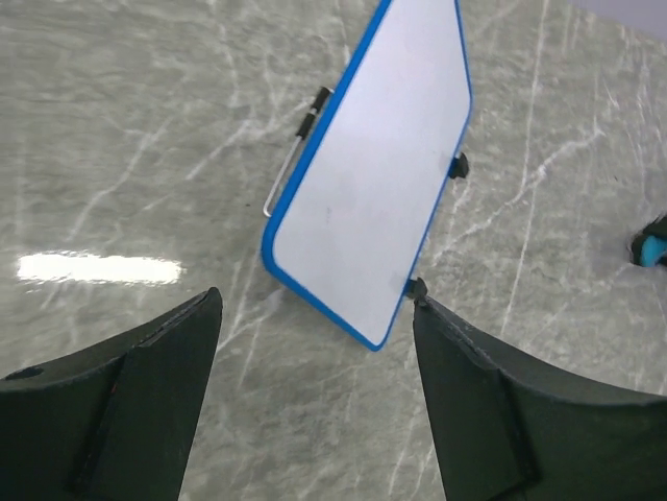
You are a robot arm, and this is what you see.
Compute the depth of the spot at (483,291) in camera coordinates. roughly 18.0in
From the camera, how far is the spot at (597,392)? roughly 2.7in
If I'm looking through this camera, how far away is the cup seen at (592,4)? I don't see the cup anywhere in the frame.
